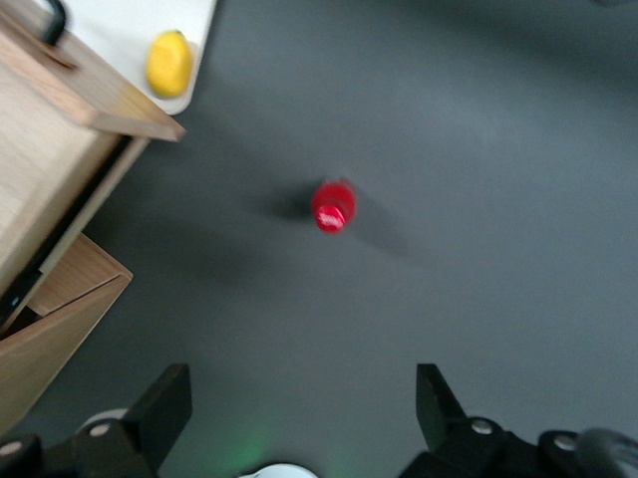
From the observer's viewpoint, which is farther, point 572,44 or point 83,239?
point 83,239

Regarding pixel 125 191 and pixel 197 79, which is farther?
pixel 125 191

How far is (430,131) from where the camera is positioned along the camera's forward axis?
0.533 m

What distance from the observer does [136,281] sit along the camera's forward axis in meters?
0.614

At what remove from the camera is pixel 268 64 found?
52.1cm

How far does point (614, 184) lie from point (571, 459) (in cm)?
59.0

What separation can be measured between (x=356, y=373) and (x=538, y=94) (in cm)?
49.6

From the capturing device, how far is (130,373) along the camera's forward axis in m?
0.657

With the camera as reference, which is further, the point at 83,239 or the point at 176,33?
the point at 83,239

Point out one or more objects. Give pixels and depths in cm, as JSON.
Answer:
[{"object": "yellow fruit", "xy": [170, 62], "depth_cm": 48.5}, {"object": "red bottle", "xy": [332, 206], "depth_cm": 39.0}]

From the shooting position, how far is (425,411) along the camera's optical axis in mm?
132

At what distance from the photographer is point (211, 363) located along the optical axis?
0.644 m

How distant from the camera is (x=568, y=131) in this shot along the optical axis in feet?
1.716

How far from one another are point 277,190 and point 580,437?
1.665 ft

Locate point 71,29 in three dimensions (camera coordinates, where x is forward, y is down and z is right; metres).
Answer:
(0.520, -0.288, -0.345)

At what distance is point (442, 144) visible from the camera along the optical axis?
536 millimetres

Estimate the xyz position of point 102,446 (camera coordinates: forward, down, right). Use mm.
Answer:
(89, 49, -52)

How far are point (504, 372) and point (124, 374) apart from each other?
0.641m
